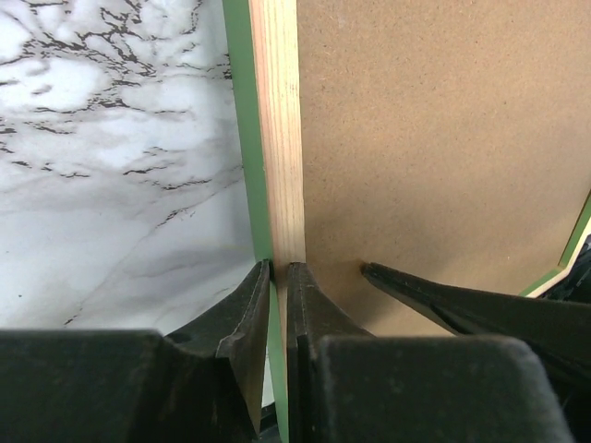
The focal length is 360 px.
Estimate the left/right move needed to align the gripper with the marble.
Answer: 5.4 cm to the left
